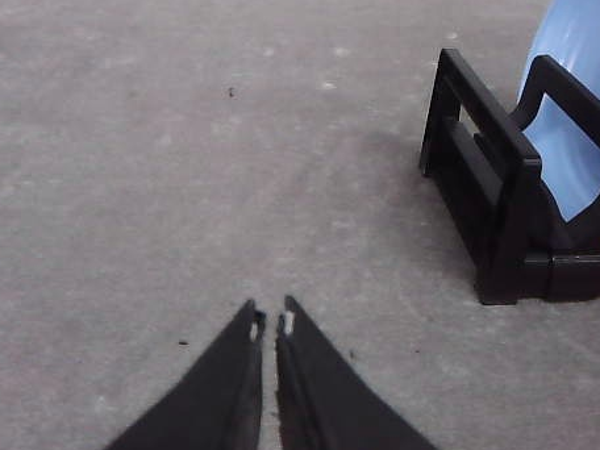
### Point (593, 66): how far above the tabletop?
approximately 0.065 m

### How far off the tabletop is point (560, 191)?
approximately 0.026 m

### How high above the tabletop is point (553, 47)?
approximately 0.069 m

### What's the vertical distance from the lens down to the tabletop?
approximately 0.206 m

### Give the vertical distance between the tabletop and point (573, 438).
approximately 0.000 m

